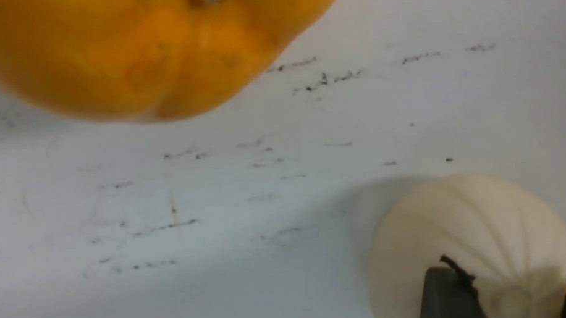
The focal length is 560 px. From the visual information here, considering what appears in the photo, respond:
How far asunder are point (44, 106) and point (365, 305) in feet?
0.329

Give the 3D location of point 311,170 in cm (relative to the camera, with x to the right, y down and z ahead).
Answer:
(0.8, 0.3, 15.0)

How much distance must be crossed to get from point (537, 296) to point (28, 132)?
132 millimetres

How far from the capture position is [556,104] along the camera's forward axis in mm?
147

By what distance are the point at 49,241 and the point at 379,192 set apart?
9.0 cm

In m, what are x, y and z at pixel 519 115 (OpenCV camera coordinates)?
(0.063, -0.012, 0.148)

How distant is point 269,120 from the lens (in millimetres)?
148

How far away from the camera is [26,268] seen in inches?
6.04

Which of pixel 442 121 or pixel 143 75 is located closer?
pixel 143 75

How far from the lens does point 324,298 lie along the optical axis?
0.505 ft

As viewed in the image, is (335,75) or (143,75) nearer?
(143,75)

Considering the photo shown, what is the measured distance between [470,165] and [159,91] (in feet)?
0.300

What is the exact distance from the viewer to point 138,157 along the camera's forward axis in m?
0.149

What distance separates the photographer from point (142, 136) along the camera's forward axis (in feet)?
0.488

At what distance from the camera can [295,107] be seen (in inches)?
5.80

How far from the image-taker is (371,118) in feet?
0.485

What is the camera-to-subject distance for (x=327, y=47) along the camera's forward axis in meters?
0.145

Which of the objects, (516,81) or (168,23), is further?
(516,81)

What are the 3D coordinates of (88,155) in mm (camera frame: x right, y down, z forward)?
(-51, -1, 149)

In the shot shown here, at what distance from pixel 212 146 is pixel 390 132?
0.047m
